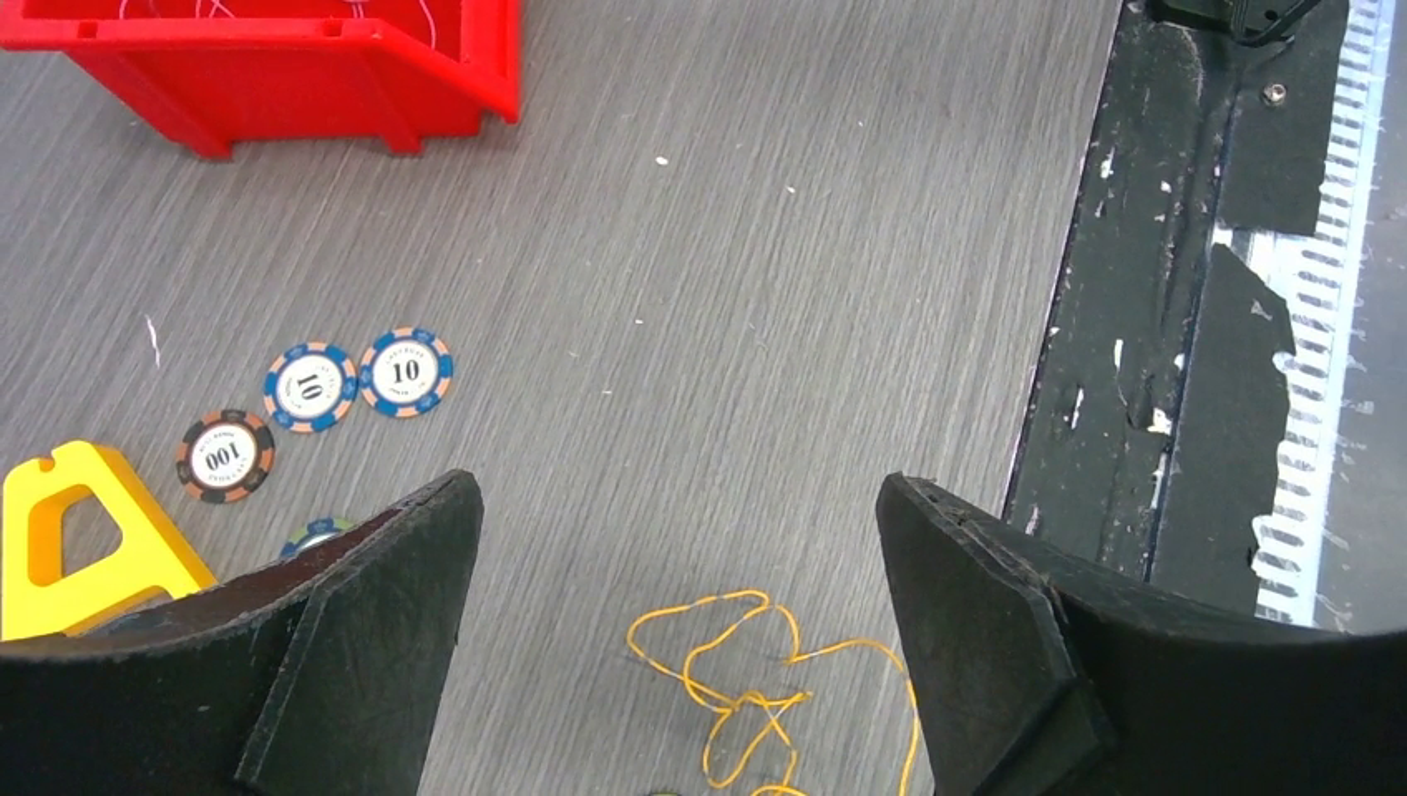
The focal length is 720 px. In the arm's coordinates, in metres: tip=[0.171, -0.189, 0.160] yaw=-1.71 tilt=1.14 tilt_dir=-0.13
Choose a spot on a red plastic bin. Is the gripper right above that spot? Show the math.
Red plastic bin: pixel (236, 70)
Going straight down, the gripper lands at: (699, 542)
Offset right in the picture ≈ -0.183 m
Offset up in the picture ≈ 0.180 m
Picture right, in the arm's axes = (cos(yaw), sin(yaw)) = (cos(-1.71), sin(-1.71)) = (-0.139, -0.990)
Picture up, in the arm's axes = (-sin(yaw), cos(yaw)) = (0.990, -0.139)
Move = offset right · picture right + offset up · picture up = -0.183 · (-0.139, -0.990) + 0.180 · (0.990, -0.139) = (0.204, 0.156) m
Target = tip + move = (0.171, -0.189) + (0.204, 0.156) = (0.375, -0.033) m
Length of the move = √(0.204² + 0.156²) = 0.257 m
Lined up (within 0.02 m)? 0.257 ≥ 0.02, so no
